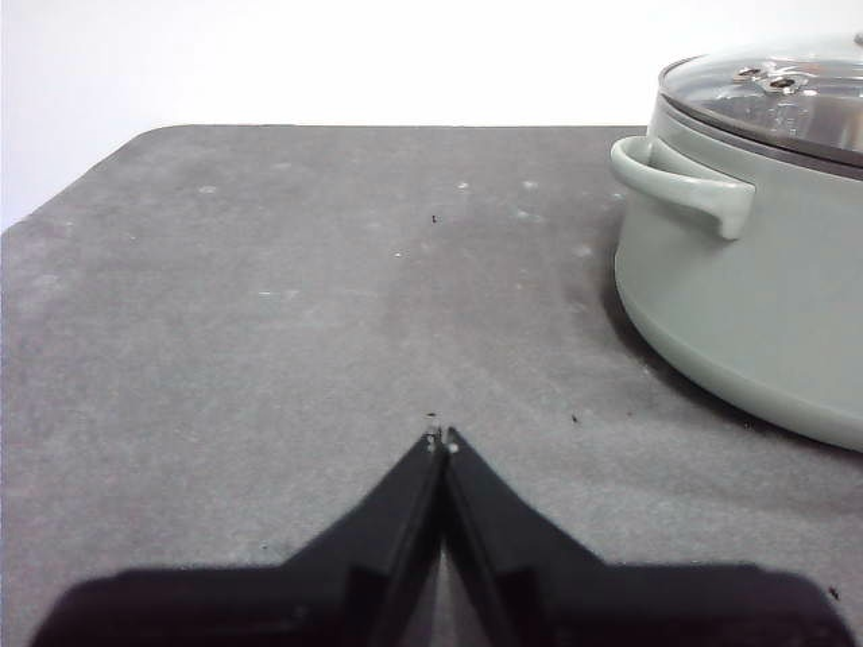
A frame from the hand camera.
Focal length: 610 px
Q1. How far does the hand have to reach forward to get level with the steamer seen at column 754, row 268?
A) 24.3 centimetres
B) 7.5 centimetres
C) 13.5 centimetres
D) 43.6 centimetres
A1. C

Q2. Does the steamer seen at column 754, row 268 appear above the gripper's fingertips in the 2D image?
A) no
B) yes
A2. B

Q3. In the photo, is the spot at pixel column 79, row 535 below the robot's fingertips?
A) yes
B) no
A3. A

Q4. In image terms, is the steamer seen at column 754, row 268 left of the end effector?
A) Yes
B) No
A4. B

